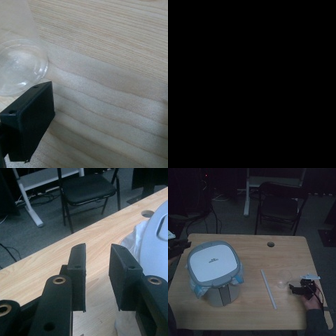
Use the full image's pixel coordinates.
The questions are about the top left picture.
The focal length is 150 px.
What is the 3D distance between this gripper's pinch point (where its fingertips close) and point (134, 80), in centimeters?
1.9

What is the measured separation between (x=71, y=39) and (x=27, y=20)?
0.050 metres

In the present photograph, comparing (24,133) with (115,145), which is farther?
(115,145)

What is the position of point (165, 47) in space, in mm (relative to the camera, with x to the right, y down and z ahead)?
(67, -30, 118)

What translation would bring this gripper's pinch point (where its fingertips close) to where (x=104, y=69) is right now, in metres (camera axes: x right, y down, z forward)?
(-0.005, -0.018, 0.004)

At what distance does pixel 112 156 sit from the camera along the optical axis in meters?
0.087

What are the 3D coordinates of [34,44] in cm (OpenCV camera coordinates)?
(-4.2, -3.4, 13.4)

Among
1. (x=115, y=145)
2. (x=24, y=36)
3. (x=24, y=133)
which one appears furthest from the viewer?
(x=24, y=36)

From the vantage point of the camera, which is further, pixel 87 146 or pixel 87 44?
pixel 87 44

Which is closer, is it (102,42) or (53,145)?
(53,145)

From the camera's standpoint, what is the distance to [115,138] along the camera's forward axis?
9.1 centimetres

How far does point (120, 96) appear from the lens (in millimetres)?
103

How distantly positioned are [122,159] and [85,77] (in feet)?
0.196

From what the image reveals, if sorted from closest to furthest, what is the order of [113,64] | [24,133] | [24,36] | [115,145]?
[24,133] < [115,145] < [113,64] < [24,36]

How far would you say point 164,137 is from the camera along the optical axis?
0.288 ft

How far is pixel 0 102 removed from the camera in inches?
4.36

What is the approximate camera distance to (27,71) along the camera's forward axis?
0.121m

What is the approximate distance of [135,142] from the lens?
0.291 feet

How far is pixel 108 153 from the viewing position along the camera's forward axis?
0.088 meters

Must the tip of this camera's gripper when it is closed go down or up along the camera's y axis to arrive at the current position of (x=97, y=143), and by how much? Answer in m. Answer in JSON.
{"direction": "down", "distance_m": 0.029}

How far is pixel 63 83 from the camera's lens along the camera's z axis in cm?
11.3

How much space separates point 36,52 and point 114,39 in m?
0.066

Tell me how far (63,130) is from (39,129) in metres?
0.025

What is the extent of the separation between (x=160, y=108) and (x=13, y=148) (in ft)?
0.282

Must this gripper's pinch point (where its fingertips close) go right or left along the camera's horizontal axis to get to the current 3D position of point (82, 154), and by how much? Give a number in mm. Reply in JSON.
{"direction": "left", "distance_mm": 21}

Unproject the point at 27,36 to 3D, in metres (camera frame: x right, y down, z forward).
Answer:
(-0.049, -0.041, 0.138)
